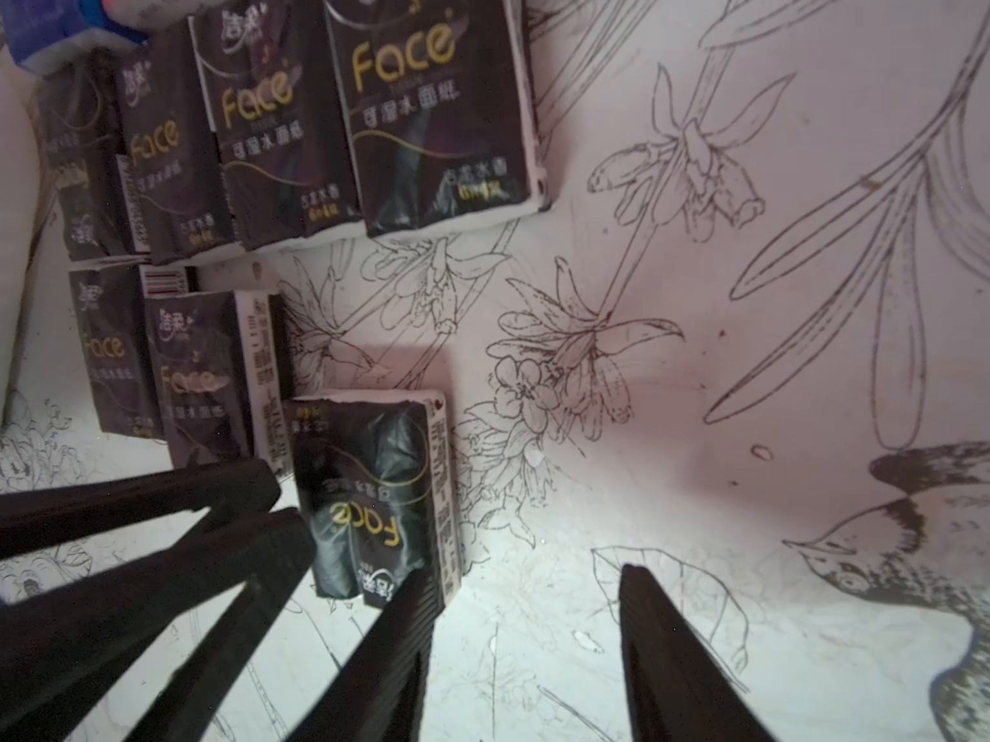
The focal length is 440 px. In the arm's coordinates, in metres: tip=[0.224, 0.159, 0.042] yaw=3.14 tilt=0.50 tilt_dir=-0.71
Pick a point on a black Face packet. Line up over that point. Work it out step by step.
Black Face packet: at (431, 68)
Going straight down, the gripper lands at: (576, 513)
Gap right in the picture ~ -0.029 m
Gap up in the picture ~ 0.107 m
Picture right, in the arm's axes = (cos(yaw), sin(yaw)) = (cos(3.14), sin(3.14)) = (-1.000, 0.002)
Picture up, in the arm's axes = (-sin(yaw), cos(yaw)) = (-0.002, -1.000)
Move = gap right * picture right + gap up * picture up = -0.029 * (-1.000, 0.002) + 0.107 * (-0.002, -1.000) = (0.029, -0.107) m
New position = tip + move = (0.224, 0.159) + (0.029, -0.107) = (0.253, 0.052) m
Length of the move = sqrt(0.029**2 + (-0.107)**2) = 0.111 m
Lined up already (within 0.02 m)? 0.111 >= 0.02, so no
